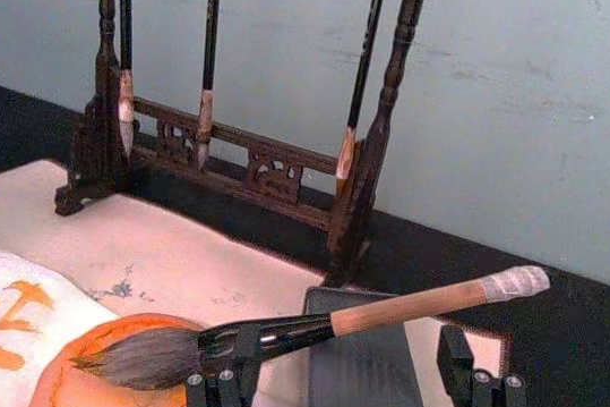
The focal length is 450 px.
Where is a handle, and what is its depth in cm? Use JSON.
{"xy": [525, 281], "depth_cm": 22.6}
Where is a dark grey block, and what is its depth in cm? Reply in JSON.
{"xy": [361, 373], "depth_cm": 23.1}
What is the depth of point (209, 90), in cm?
34.2
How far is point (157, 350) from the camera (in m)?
0.238
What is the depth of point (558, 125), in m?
0.416
